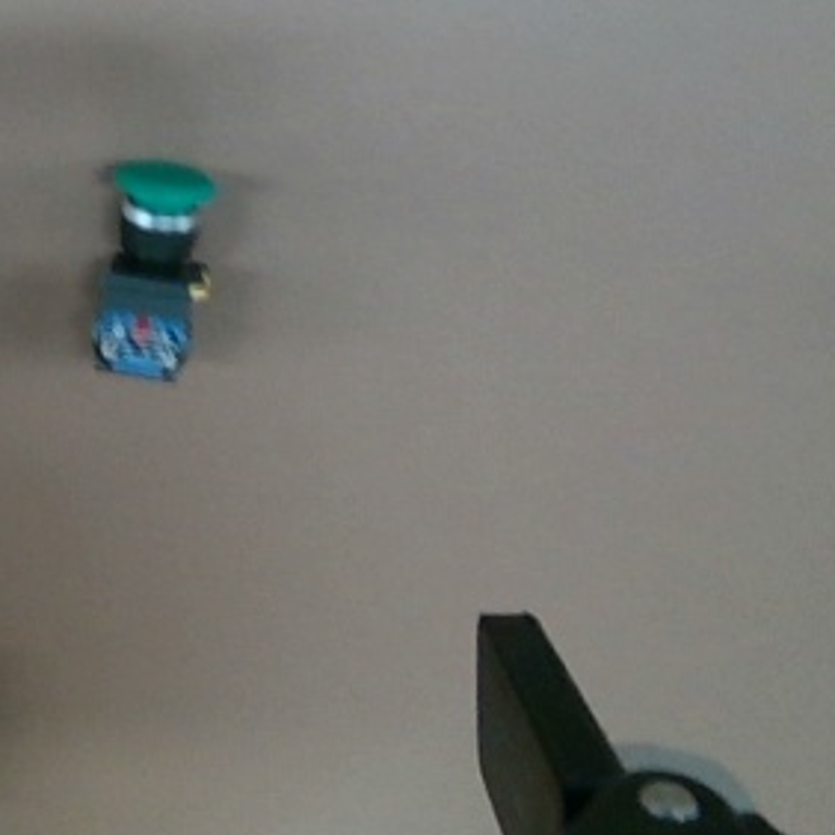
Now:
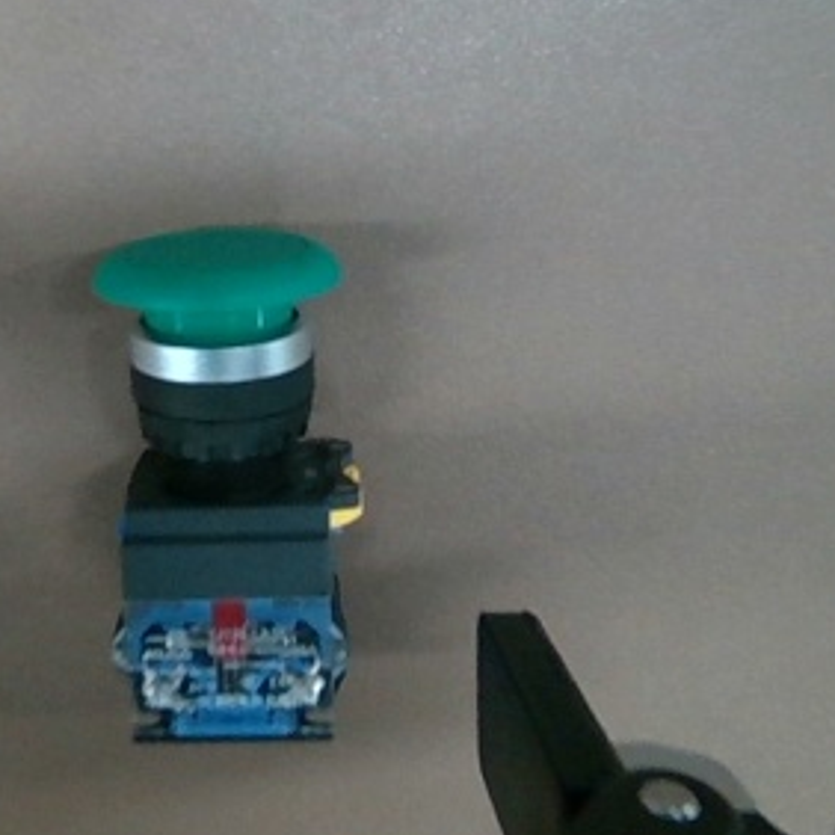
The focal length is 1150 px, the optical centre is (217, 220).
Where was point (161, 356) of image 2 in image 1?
[135, 213]
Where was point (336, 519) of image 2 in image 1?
[194, 293]
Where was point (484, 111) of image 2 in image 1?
[295, 134]
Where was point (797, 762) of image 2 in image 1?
[377, 441]
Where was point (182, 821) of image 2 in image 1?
[103, 420]
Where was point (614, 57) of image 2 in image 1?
[355, 123]
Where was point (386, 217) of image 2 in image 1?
[244, 171]
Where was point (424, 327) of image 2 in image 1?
[252, 222]
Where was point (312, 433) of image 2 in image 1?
[192, 257]
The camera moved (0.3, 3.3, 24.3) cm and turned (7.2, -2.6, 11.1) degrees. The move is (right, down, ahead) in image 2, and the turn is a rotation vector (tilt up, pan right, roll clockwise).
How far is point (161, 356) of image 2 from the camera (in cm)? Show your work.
Match in image 1: (135, 213)
Lens distortion: small
Corrected for the turn = (135, 213) rotated by (-7.2, 2.6, -11.1) degrees = (201, 368)
Disparity in x = 201 − 161 = 40 px
Pixels from centre = 201 − 217 = -16 px
Depth = (focal length × move right − pixels from centre × move ahead) / disparity = (1150 × 0.3 − (-16) × 24.3) / 40 = (345 − (-388.8)) / 40 = 733.8 / 40 = 18.3 cm
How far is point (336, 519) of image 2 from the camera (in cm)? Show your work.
Match in image 1: (194, 293)
Lens distortion: small
Corrected for the turn = (194, 293) rotated by (-7.2, 2.6, -11.1) degrees = (275, 437)
Disparity in y = 437 − 519 = -82 px
Pixels from centre = 437 − 220 = 217 px
Depth = (focal length × move down − pixels from centre × move ahead) / disparity = (1150 × 3.3 − 217 × 24.3) / (-82) = (3795 − 5273.1) / (-82) = -1478.1 / (-82) = 18.0 cm
